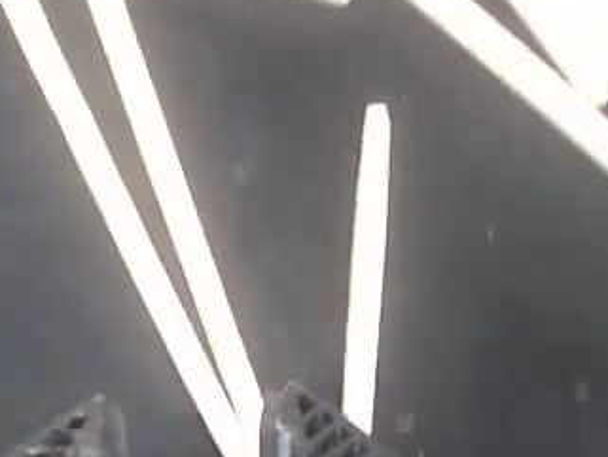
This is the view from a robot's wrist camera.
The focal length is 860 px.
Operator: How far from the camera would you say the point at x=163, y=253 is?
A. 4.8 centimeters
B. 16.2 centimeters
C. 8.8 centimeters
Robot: B.
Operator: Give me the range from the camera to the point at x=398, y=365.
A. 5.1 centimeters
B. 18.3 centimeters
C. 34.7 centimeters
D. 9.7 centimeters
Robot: B.
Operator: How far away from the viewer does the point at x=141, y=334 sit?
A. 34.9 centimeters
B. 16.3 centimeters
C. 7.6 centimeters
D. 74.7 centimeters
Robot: B.
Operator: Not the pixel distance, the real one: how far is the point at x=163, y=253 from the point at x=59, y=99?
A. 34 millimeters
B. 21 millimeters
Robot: A.
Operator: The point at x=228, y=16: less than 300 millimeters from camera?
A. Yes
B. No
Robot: A.
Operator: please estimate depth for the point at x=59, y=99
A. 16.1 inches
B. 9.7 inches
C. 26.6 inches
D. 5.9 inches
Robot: D.
